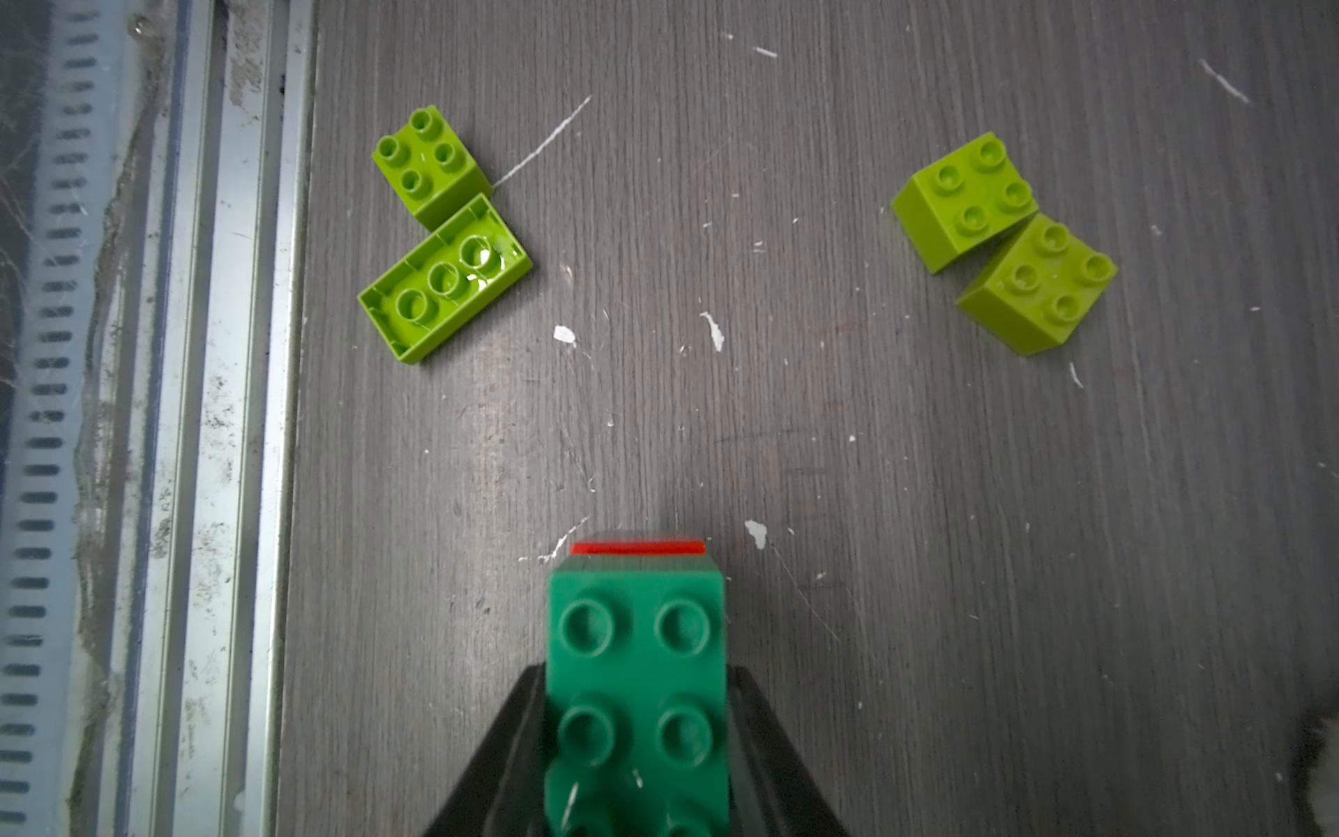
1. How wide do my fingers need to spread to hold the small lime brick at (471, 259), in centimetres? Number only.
3.5
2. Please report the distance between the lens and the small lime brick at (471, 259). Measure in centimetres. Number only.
19.1
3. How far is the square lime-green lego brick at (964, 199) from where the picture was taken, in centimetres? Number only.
16.5
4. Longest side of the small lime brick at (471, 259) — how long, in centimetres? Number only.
6.4
